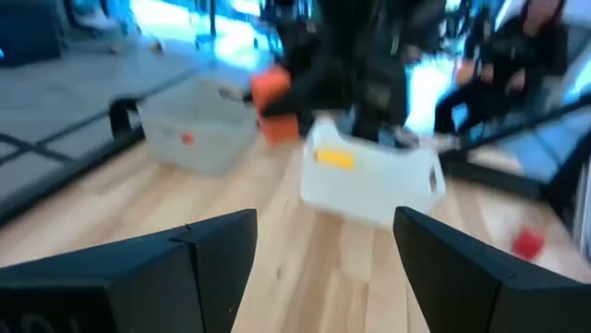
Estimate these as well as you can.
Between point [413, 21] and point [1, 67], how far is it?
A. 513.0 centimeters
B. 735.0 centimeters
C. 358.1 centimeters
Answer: C
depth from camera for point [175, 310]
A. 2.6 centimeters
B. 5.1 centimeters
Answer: B
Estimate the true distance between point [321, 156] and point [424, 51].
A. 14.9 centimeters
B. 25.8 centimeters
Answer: B
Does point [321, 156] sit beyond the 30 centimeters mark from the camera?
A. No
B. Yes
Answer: B
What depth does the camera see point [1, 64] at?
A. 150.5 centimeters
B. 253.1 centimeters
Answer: B
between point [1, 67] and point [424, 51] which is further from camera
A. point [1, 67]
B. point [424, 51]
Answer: A
